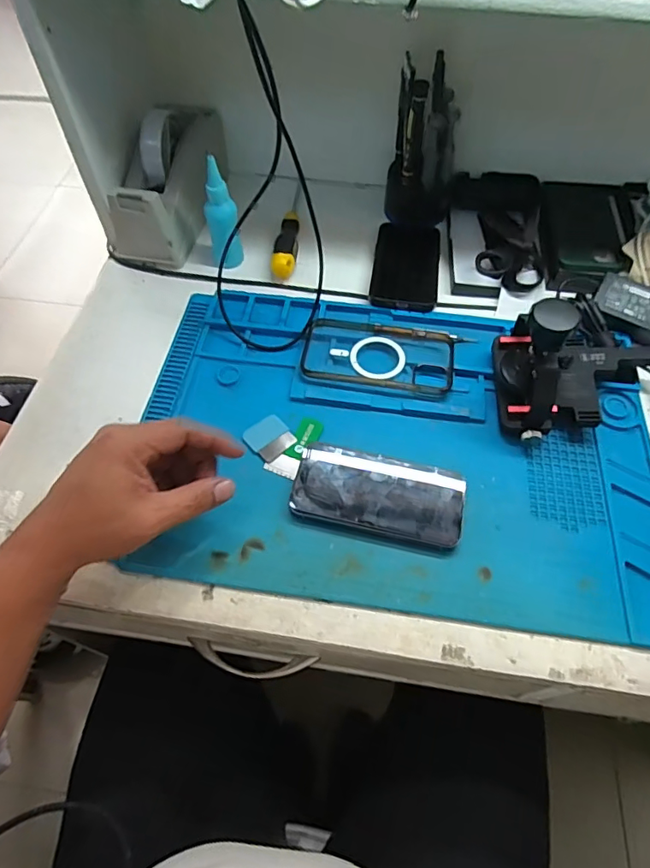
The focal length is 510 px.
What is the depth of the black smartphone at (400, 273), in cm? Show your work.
Edge pixels: (404, 226), (404, 310)
Physical size across the view ≈ 9.9 cm
Size in the image = 310 − 226 = 84 px
Depth = focal length × physical size / size in the image = 510 × 9.9 / 84 = 60.1 cm
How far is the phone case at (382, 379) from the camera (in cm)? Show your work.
Edge pixels: (303, 348), (453, 368)
Physical size across the view ≈ 15.8 cm
Size in the image = √((453 − 303)² + (368 − 348)²) = 151 px
Depth = focal length × physical size / size in the image = 510 × 15.8 / 151 = 53.4 cm
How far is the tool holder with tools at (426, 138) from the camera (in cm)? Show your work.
Edge pixels: (439, 49), (415, 226)
Physical size across the view ≈ 20.7 cm
Size in the image = √((439 − 415)² + (226 − 49)²) = 179 px
Depth = focal length × physical size / size in the image = 510 × 20.7 / 179 = 59.0 cm
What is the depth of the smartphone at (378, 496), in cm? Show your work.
Edge pixels: (294, 477), (463, 515)
Physical size across the view ≈ 15.1 cm
Size in the image = √((463 − 294)² + (515 − 477)²) = 173 px
Depth = focal length × physical size / size in the image = 510 × 15.1 / 173 = 44.5 cm
